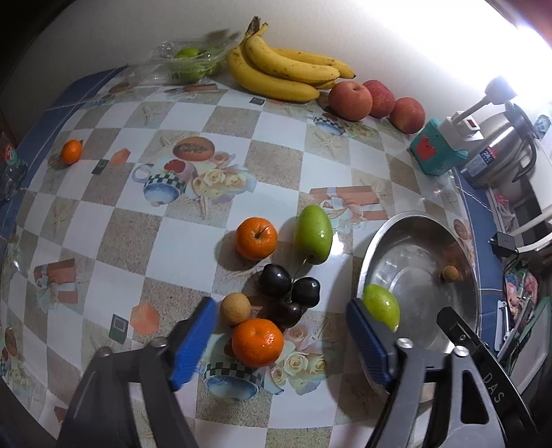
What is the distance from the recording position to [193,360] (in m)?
0.066

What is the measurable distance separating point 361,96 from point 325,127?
0.085m

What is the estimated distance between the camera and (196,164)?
0.706ft

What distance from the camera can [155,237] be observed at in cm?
18.1

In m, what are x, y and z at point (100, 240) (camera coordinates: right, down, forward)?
(-0.188, -0.002, 0.165)

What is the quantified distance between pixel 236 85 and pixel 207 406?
43.5 centimetres

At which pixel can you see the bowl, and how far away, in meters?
(381,241), 0.199 meters

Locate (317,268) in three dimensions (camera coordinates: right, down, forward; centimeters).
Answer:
(3.8, 2.5, 20.4)

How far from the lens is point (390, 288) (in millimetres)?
212

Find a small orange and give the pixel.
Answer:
[71, 151]

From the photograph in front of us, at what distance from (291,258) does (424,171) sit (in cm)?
30.8

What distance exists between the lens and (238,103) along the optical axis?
0.851 ft

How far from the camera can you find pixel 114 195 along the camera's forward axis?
18.3cm

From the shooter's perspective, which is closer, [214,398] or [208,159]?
[214,398]

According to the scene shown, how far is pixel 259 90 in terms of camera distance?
266mm

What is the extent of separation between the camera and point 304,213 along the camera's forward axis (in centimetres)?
19.1

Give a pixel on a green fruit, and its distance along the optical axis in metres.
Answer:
(313,240), 0.176 metres

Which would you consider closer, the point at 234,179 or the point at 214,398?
the point at 214,398

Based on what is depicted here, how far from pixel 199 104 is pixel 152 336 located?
0.301m

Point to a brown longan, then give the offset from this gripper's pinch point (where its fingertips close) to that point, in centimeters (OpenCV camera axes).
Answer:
(235, 308), offset (-3.3, 1.6, 2.4)
